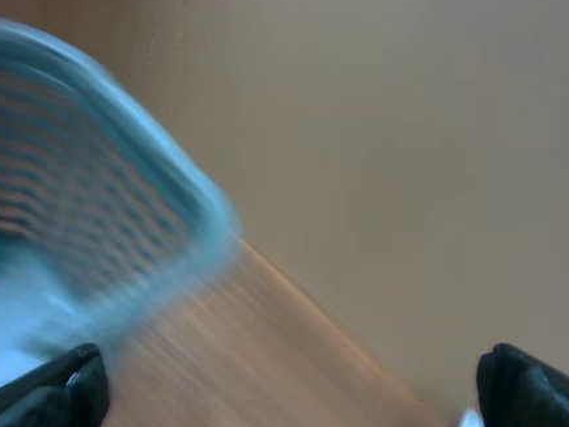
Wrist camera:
How much distance separates the camera from the point at 111,228? -> Roughly 17 inches from the viewpoint.
How much distance separates the camera from the point at 289,384? -> Roughly 24 inches from the viewpoint.
How much distance separates the camera from the point at 83,108? -> Roughly 16 inches from the viewpoint.
How much distance separates the camera from the point at 561,34? -> Roughly 17 inches from the viewpoint.
How much distance separates the camera from the point at 127,138? -> Roughly 15 inches from the viewpoint.
How much distance separates the camera from the point at 42,418? -> Roughly 3 inches from the viewpoint.
What's the camera's distance to the point at 147,368? -> It's roughly 21 inches from the lens.
Report the point-to-point distance between the point at 42,418 and the point at 289,384. -> Best guess: 22 inches.
